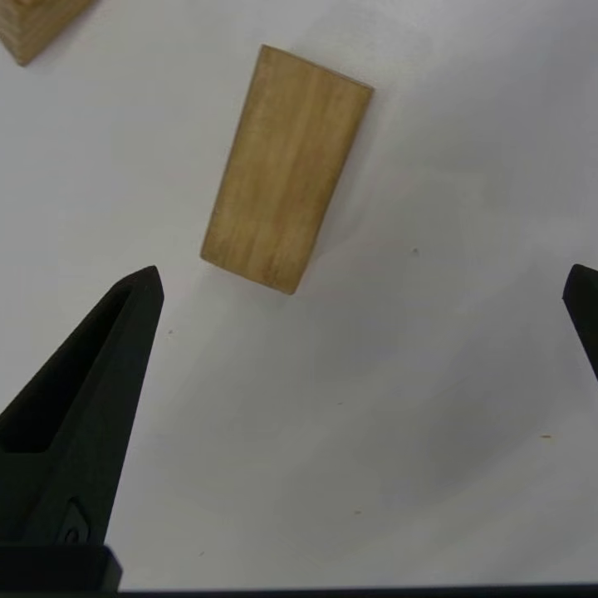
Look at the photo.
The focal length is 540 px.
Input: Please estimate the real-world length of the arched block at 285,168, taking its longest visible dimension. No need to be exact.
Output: 6 centimetres.
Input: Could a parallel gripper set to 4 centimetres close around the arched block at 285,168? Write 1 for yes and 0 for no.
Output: 1
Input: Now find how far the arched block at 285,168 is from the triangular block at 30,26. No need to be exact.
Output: 9 centimetres.
